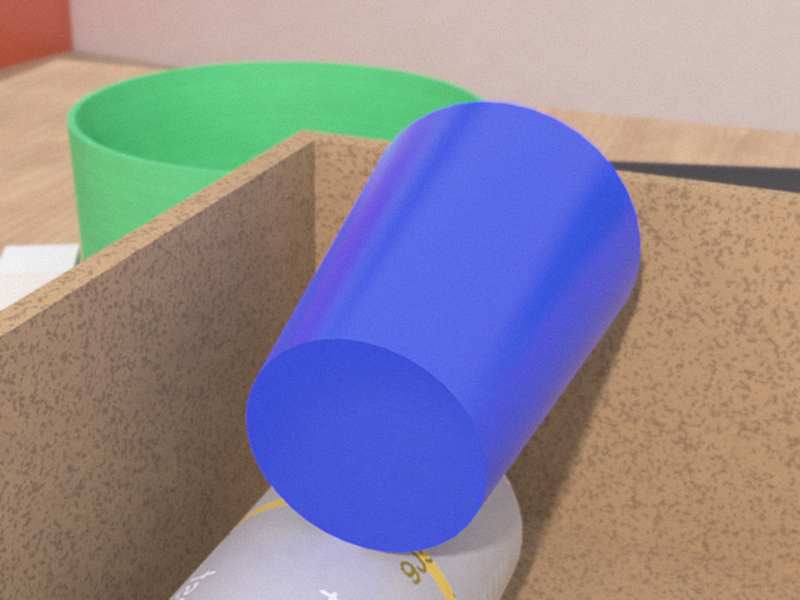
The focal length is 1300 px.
### what is distance of the surface at [635, 305] to the camera
381 millimetres

### what is distance of the surface at [418, 11] to the camera
3977 millimetres

### what is distance of the surface at [166, 137] to the camera
587 millimetres

### what is distance of the cup @ [443, 324] to the camera
270 millimetres

### what is distance of the surface at [499, 541] to the camera
332 millimetres

### what is distance of the surface at [584, 48] to the camera
3755 millimetres

### From where the camera sits, does the surface at [76, 256] lie nearer than the surface at [69, 240]?
Yes

### Length of the straight line joining the cup @ [443, 324] and the surface at [584, 48]?
3598 millimetres

